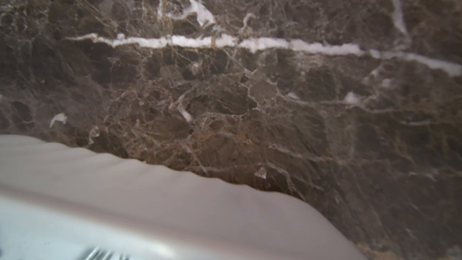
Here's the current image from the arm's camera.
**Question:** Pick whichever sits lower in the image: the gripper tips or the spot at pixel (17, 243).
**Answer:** The spot at pixel (17, 243)

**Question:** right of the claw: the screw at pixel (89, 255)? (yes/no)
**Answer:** No

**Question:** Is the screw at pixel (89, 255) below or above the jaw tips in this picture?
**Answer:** Below

